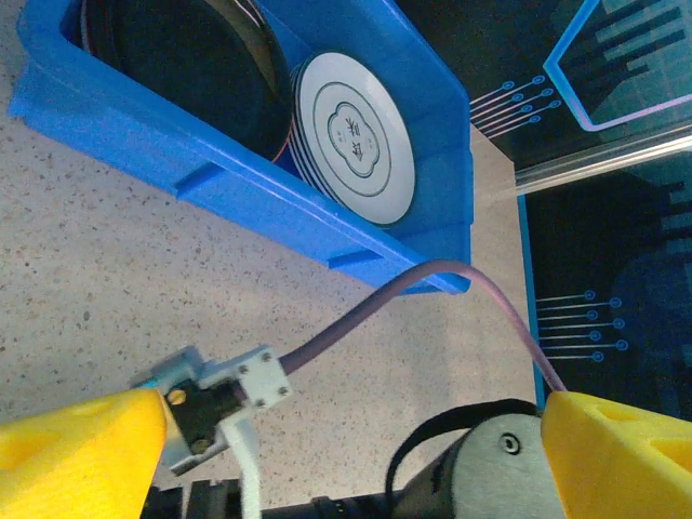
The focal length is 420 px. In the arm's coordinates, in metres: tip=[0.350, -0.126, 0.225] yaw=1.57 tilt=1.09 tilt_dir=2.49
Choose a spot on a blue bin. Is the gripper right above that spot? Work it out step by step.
Blue bin: pixel (270, 194)
Where the gripper would land: (177, 404)
Error right in the image ~ 0.070 m
Error up in the image ~ 0.123 m
Image right, in the arm's axes = (cos(yaw), sin(yaw)) = (cos(1.57), sin(1.57)) = (0.001, 1.000)
Image up, in the arm's axes = (-sin(yaw), cos(yaw)) = (-1.000, 0.001)
Move = error right * image right + error up * image up = 0.070 * (0.001, 1.000) + 0.123 * (-1.000, 0.001) = (-0.123, 0.070) m
Target = tip + move = (0.350, -0.126) + (-0.123, 0.070) = (0.227, -0.056) m
Distance to move = sqrt((-0.123)**2 + 0.070**2) = 0.142 m
Lined up (within 0.02 m)? 0.142 >= 0.02, so no
